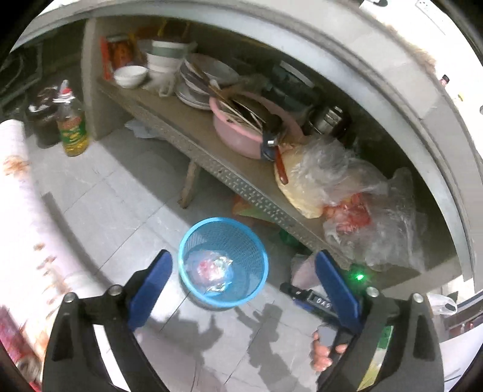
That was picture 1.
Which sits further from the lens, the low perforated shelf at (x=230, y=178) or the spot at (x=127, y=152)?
spot at (x=127, y=152)
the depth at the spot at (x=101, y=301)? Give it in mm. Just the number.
54
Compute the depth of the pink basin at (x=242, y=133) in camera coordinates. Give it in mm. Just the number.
390
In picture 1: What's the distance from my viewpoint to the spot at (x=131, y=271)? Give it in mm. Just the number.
531
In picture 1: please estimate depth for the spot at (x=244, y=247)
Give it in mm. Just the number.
587
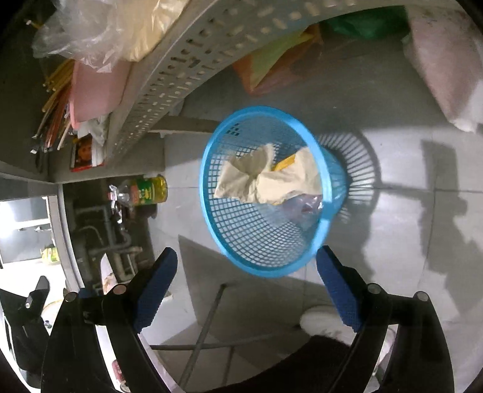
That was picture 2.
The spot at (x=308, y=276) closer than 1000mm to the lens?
Yes
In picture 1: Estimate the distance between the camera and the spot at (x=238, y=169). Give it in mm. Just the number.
454
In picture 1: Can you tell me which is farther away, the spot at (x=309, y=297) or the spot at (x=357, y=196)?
spot at (x=357, y=196)
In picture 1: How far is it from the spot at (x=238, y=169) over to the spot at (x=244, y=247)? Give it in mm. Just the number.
264
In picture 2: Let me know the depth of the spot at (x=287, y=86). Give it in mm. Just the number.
422
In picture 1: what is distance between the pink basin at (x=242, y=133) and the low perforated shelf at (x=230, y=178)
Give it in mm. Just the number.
122
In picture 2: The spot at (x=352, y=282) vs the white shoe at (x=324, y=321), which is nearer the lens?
spot at (x=352, y=282)
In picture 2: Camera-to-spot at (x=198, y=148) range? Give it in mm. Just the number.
757
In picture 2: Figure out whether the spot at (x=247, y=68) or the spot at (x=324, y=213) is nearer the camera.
spot at (x=324, y=213)
